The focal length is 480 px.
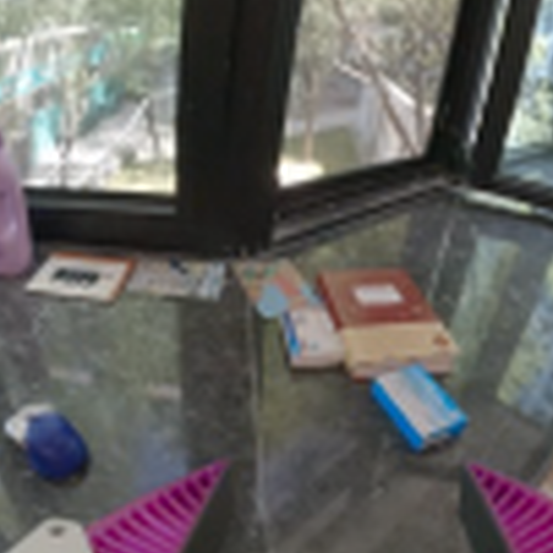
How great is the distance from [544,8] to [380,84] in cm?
50.2

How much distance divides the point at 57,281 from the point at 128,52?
0.380 metres

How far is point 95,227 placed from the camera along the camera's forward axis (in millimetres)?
787

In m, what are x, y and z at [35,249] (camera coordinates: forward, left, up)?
(0.796, 0.444, 0.053)

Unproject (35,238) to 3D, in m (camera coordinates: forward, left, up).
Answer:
(0.807, 0.451, 0.073)

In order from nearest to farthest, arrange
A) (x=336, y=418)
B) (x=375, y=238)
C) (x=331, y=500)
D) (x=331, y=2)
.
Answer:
(x=331, y=500), (x=336, y=418), (x=331, y=2), (x=375, y=238)

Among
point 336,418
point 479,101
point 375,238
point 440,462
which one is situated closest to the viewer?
point 440,462

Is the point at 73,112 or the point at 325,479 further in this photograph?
the point at 73,112

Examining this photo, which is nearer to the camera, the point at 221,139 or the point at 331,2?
the point at 221,139

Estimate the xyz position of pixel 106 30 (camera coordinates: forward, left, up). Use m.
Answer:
(0.665, 0.287, 0.395)

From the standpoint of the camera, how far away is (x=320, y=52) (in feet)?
2.651

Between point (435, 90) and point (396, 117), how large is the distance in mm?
167

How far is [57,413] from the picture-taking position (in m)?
0.459

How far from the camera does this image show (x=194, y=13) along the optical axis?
575mm

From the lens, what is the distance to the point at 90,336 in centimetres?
61.9

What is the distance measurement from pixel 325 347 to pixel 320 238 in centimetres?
34.8

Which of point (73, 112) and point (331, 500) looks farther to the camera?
point (73, 112)

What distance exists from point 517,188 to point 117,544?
130.6cm

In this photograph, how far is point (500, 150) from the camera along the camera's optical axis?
1129 mm

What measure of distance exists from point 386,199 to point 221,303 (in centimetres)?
52.0

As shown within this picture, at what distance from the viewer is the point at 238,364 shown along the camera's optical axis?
602 mm

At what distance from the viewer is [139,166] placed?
0.792 m

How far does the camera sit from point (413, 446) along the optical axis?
19.56 inches
